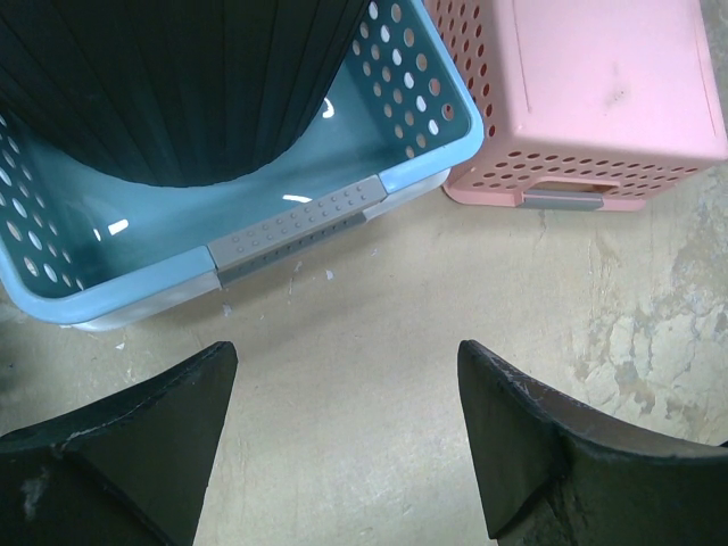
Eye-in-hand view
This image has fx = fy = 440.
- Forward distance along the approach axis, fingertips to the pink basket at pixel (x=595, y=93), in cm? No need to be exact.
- 20cm or so.
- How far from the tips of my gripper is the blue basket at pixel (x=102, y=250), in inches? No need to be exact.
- Around 7in to the blue basket at pixel (x=102, y=250).
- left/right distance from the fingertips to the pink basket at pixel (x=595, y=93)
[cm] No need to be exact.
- Looks like 16cm to the right.
